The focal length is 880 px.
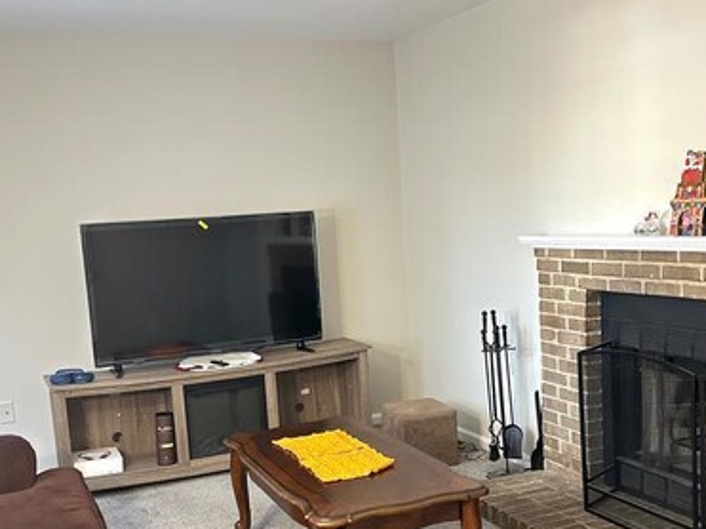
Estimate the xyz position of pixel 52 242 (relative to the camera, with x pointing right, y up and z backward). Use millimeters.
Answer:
(-1655, 117, -4819)

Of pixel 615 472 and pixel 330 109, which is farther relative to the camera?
pixel 330 109

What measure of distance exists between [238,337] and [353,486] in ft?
7.18

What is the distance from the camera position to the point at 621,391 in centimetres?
377

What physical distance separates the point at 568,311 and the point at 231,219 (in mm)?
1965

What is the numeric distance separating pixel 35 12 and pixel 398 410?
268 centimetres

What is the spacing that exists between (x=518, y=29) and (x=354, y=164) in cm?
149

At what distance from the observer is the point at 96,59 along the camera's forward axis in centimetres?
489

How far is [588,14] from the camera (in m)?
3.90

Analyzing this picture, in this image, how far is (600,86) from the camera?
3874 mm

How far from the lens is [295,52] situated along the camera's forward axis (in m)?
5.33

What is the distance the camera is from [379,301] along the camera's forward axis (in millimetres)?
5586

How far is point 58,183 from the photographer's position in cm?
483

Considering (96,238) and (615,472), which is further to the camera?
(96,238)

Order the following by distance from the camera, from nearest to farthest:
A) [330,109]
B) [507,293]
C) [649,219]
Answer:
[649,219] → [507,293] → [330,109]

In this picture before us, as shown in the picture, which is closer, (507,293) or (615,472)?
(615,472)

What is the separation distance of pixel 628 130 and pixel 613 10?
51 cm

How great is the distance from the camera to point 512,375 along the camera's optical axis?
182 inches

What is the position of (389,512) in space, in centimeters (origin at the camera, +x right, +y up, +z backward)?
(11, -78, -269)

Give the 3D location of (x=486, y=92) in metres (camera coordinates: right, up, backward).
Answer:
(0.70, 0.90, -4.67)

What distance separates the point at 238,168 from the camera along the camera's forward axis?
17.2 ft

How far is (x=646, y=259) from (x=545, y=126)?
1.00 meters

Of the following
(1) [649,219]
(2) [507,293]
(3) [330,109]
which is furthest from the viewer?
(3) [330,109]
